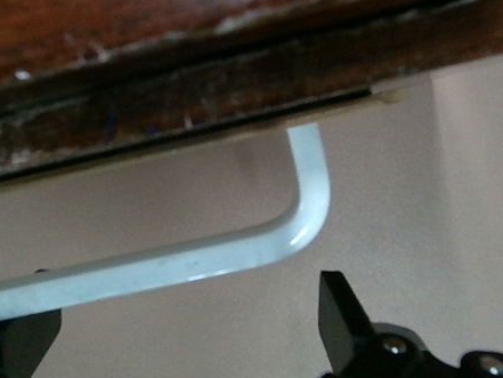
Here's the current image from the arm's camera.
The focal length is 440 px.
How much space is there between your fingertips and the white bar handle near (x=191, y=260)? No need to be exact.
I'd put it at 7 centimeters.
